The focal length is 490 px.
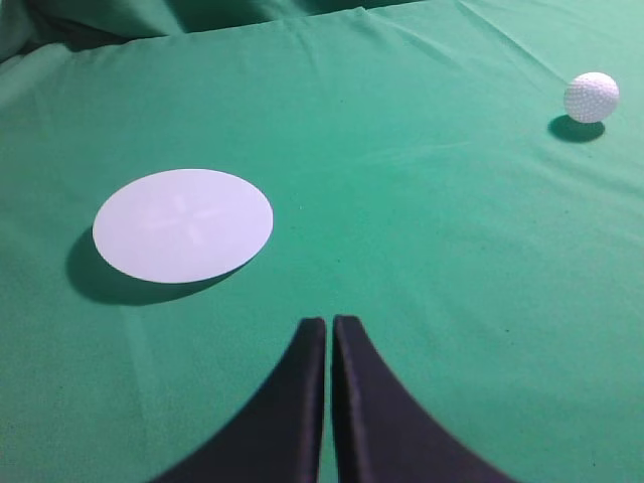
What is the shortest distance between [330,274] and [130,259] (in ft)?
0.415

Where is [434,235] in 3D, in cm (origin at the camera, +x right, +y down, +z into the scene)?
(7.4, 0.7, 32.5)

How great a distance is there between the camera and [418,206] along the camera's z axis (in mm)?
349

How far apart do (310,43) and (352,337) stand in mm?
549

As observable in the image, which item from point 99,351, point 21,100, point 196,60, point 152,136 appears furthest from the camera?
point 196,60

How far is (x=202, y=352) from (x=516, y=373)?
0.530 ft

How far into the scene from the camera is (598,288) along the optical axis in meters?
0.283

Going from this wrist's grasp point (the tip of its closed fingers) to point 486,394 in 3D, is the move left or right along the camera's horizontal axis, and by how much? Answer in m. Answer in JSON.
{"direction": "right", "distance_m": 0.077}

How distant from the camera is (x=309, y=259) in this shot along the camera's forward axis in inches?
12.45

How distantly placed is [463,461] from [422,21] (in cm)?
63.8

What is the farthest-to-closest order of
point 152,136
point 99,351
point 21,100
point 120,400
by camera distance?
point 21,100
point 152,136
point 99,351
point 120,400

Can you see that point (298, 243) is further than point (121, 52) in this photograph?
No

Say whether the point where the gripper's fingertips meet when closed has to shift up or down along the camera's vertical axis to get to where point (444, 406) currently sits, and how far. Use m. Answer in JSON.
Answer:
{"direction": "down", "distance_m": 0.054}

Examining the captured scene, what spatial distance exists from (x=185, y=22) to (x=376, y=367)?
0.675 m

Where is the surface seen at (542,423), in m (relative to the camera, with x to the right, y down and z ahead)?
(0.100, 0.090, 0.227)

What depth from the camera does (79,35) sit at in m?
0.638

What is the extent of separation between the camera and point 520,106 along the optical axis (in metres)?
0.447

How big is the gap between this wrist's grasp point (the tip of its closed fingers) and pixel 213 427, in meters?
0.142

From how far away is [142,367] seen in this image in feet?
0.863

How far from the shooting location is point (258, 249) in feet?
1.058

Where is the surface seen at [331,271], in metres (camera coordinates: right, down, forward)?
(0.006, 0.029, 0.307)

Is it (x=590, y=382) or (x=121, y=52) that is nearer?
(x=590, y=382)

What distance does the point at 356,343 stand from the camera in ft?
0.331

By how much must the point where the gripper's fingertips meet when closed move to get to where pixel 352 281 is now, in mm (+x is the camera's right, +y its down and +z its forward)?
(17, 2, 179)

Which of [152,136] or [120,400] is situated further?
[152,136]

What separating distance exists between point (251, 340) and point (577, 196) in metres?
0.243

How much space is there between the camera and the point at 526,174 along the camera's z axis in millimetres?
369
